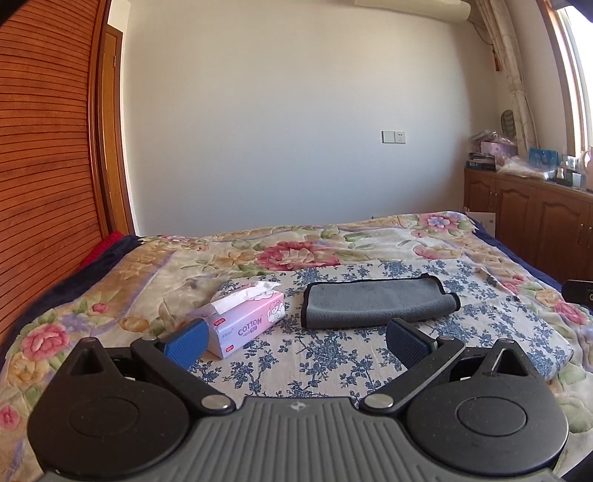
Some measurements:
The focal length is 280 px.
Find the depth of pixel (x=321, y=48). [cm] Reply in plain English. The z-distance from the camera to pixel (x=321, y=48) is 146 cm.
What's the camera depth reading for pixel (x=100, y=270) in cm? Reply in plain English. From where the picture was taken, pixel (x=100, y=270) is about 69 cm away.
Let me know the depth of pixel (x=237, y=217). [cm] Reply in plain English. From the lens, pixel (x=237, y=217) is about 187 cm away.
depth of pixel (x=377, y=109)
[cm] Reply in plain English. In this image, the depth of pixel (x=377, y=109) is roughly 162 cm.
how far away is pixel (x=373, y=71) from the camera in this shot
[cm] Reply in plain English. From the viewpoint of this photo, pixel (x=373, y=71) is 152 cm away.
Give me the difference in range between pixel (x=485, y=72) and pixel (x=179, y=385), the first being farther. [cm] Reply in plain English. Pixel (x=485, y=72) is farther from the camera than pixel (x=179, y=385) by 137 cm.
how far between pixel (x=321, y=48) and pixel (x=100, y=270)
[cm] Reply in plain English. From pixel (x=321, y=48) to pixel (x=100, y=270) it is 180 cm.
